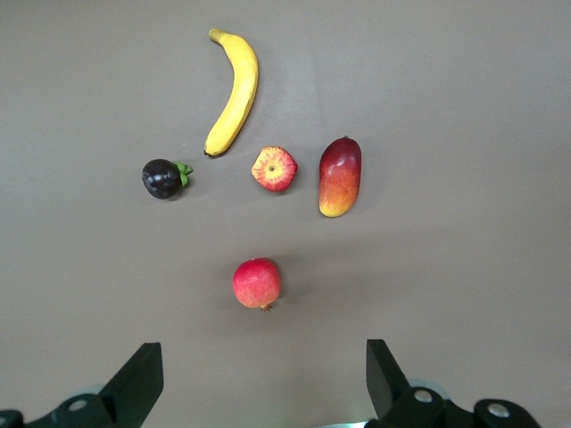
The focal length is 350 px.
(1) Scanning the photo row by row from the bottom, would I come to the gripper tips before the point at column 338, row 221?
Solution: Yes.
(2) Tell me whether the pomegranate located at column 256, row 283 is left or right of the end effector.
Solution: Left.
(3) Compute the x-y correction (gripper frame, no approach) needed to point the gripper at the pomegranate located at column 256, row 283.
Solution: Move the gripper 1.5 in to the left and 2.8 in down.
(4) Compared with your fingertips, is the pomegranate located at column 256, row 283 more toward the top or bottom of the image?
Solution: The pomegranate located at column 256, row 283 is closer to the top edge than the fingertips.
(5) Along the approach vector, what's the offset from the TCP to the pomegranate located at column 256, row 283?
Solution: It's 14.3 in.
